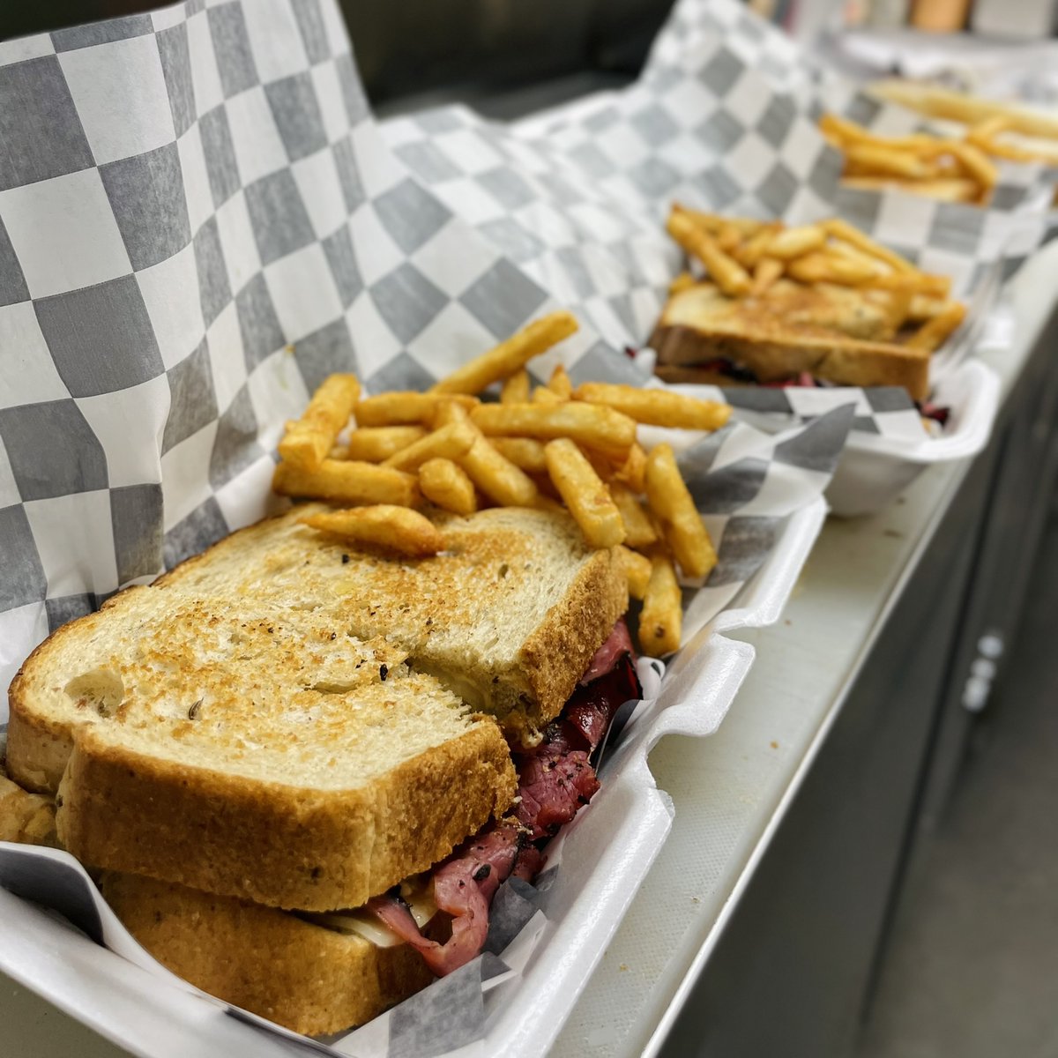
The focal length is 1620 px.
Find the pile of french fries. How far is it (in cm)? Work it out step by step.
Location: (508, 465)
Edges: (289, 429), (692, 499)
Apparent span = √((692 - 289)² + (499 - 429)²) = 409 px
Real span ≈ 13.4 cm
Distance = focal length × real span / apparent span = 1620 × 13.4 / 409 = 53.1 cm
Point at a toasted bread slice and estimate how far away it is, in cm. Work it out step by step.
Location: (253, 751)
Edges: (11, 700), (507, 802)
Apparent span = √((507 - 11)² + (802 - 700)²) = 506 px
Real span ≈ 13.3 cm
Distance = focal length × real span / apparent span = 1620 × 13.3 / 506 = 42.6 cm
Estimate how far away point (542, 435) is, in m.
0.534
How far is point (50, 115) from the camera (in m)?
0.446
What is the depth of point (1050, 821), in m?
0.944
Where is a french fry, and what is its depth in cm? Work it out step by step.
Location: (560, 424)
Edges: (471, 413), (634, 433)
Apparent span = √((634 - 471)² + (433 - 413)²) = 164 px
Real span ≈ 5.3 cm
Distance = focal length × real span / apparent span = 1620 × 5.3 / 164 = 52.4 cm
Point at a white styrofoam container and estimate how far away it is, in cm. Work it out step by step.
Location: (906, 461)
Edges: (830, 508), (998, 383)
Apparent span = √((998 - 830)² + (508 - 383)²) = 209 px
Real span ≈ 7.6 cm
Distance = focal length × real span / apparent span = 1620 × 7.6 / 209 = 58.9 cm
